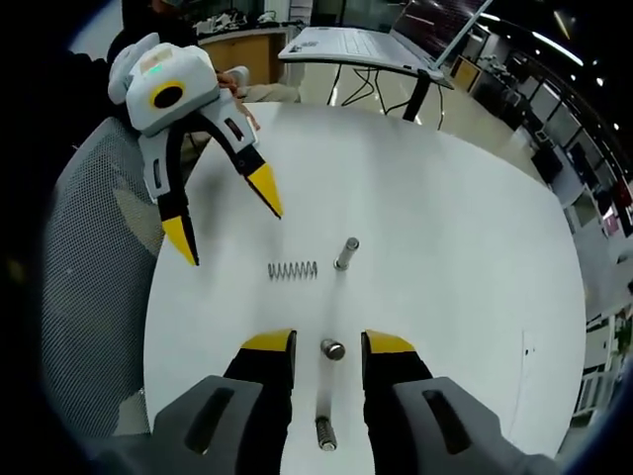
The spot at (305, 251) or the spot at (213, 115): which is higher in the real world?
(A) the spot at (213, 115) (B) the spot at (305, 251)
(A)
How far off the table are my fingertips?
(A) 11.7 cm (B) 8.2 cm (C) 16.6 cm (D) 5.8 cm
(B)
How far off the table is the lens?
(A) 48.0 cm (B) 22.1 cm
(B)
